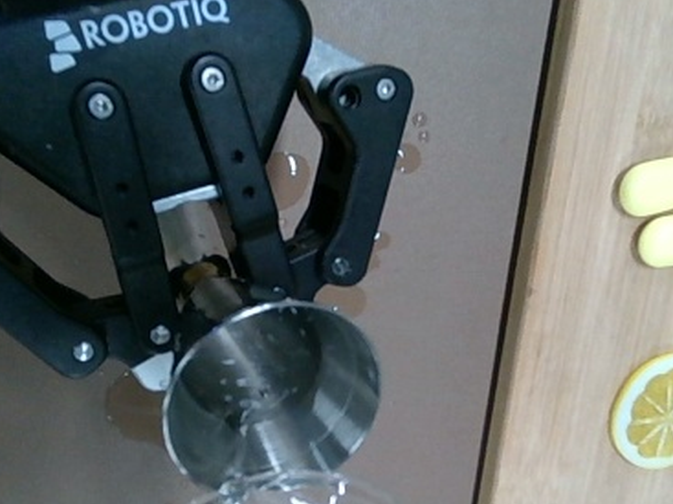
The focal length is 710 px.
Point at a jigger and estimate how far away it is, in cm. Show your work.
Position in the image: (274, 389)
Opposite edges: (175, 371), (370, 422)
Apparent span = √((370 - 175)² + (422 - 371)²) = 202 px
Physical span ≈ 4.6 cm
Distance = focal length · physical span / apparent span = 710 · 4.6 / 202 = 16.2 cm
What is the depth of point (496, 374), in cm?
32.8
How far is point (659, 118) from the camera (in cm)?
28.5
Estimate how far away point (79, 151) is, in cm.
15.3
